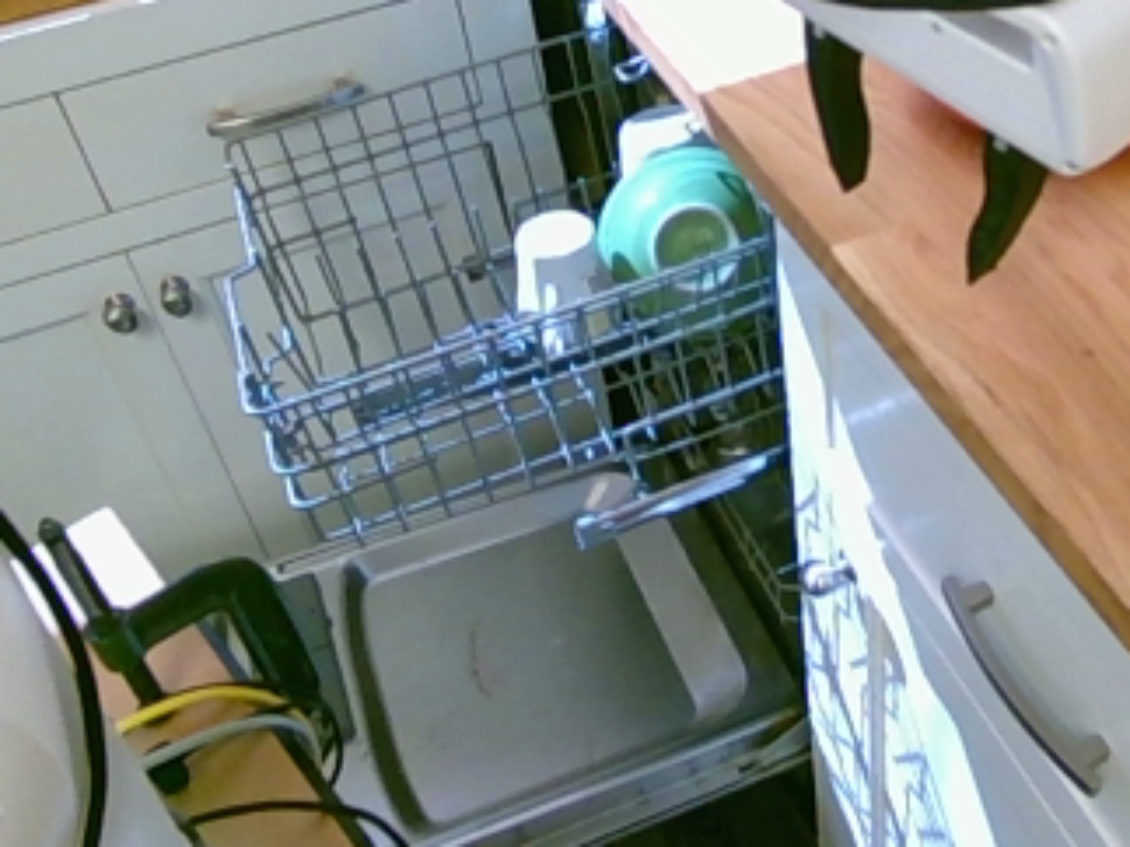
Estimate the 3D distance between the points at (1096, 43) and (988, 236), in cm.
13.2
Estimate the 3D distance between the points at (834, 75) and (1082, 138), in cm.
15.5
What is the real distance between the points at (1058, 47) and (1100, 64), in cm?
1.7
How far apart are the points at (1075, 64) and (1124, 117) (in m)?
0.042
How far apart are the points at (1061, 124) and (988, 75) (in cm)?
3.8
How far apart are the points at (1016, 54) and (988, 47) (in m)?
0.014
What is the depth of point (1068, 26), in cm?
47.3
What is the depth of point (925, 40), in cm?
55.0
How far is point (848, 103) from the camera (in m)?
0.631
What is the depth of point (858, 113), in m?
0.641
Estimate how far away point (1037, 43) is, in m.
0.499
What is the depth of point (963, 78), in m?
0.542
